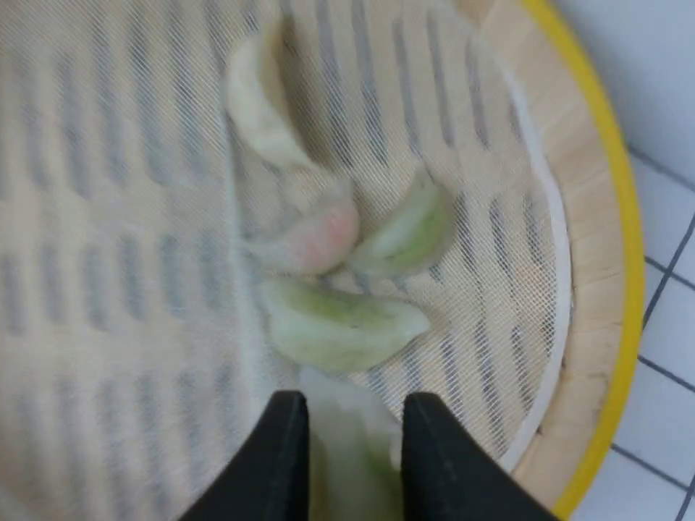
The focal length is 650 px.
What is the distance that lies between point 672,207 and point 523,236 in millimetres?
71

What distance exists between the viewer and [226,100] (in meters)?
0.244

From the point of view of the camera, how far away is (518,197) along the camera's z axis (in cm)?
25.9

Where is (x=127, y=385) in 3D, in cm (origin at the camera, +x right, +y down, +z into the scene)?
(-7.8, 4.4, 22.9)

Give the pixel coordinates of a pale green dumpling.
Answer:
(355, 449)

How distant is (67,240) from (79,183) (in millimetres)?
21

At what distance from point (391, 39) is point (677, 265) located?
14.9 centimetres

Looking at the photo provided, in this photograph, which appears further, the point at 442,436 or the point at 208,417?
the point at 208,417

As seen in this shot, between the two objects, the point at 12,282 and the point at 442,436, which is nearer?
the point at 442,436

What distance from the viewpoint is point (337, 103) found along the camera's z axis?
0.251 meters

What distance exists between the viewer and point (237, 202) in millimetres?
241

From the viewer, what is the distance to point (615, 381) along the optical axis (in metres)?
0.220

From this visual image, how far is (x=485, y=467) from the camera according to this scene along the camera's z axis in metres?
0.088

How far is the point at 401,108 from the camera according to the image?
0.254 meters

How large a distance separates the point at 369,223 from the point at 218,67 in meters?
0.082

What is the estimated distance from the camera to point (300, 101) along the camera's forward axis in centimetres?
24.9

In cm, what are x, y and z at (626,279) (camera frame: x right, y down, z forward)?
(9.2, 0.6, 22.2)

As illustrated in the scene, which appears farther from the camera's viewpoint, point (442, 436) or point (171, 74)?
point (171, 74)
